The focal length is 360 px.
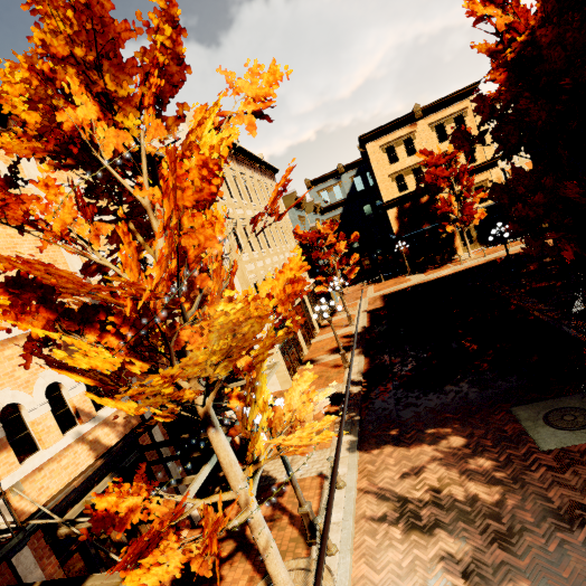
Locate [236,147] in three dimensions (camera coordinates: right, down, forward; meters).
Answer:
(-3.30, -8.44, 21.39)

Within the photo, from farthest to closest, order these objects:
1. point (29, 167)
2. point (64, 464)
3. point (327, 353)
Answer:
1. point (327, 353)
2. point (29, 167)
3. point (64, 464)

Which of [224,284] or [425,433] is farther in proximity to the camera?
[425,433]

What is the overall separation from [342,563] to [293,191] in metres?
28.2

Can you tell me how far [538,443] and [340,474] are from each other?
4.91 m

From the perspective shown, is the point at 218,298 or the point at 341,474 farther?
the point at 341,474

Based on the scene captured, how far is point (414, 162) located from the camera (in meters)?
37.4

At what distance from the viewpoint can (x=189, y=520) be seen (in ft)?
32.0

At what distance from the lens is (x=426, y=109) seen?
118 ft

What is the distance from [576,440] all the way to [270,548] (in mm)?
7262

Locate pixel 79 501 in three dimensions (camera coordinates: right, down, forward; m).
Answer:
(-4.57, 4.49, 7.34)

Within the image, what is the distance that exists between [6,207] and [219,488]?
1011cm

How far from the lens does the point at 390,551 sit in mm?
6933

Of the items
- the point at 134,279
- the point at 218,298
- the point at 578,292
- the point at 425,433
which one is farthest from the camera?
the point at 578,292

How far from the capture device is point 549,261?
23.3 metres

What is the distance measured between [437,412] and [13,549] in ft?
35.5

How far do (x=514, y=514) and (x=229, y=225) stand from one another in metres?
15.3

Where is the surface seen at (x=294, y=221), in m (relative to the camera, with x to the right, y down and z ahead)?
(0.14, -6.12, 31.77)

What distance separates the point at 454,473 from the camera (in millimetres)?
8403

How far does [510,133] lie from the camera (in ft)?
39.7

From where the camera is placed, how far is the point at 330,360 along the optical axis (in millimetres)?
19806

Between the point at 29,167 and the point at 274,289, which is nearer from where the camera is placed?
the point at 274,289

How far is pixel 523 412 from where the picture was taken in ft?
31.9
